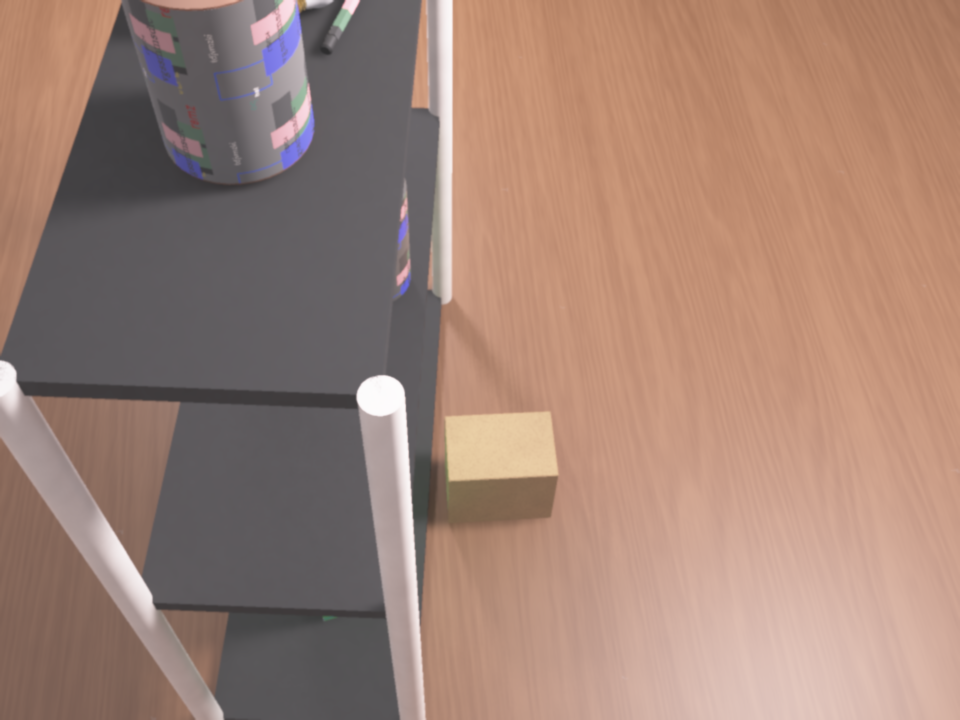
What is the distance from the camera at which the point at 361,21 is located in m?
0.59

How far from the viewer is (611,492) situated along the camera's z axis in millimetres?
1013

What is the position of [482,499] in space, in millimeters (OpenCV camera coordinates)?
(2, 124, 955)

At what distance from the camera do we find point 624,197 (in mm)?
1224

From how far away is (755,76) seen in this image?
134.4cm

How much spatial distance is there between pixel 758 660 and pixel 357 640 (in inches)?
13.59

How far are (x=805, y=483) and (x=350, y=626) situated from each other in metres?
0.45

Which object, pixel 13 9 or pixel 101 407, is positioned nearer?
pixel 101 407

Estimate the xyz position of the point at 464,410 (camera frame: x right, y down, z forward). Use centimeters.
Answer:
(-1.5, 5.0, 106.0)

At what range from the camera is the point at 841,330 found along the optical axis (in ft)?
3.69

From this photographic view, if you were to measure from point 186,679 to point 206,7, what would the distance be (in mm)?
510

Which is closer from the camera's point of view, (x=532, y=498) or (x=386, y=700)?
(x=386, y=700)

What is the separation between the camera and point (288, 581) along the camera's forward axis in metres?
0.68

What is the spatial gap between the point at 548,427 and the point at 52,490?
0.51 m

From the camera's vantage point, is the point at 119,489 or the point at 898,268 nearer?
the point at 119,489

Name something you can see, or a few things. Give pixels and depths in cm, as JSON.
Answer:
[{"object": "box", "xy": [500, 467], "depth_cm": 92.9}]

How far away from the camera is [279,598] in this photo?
0.67m

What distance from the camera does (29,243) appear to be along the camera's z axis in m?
1.17
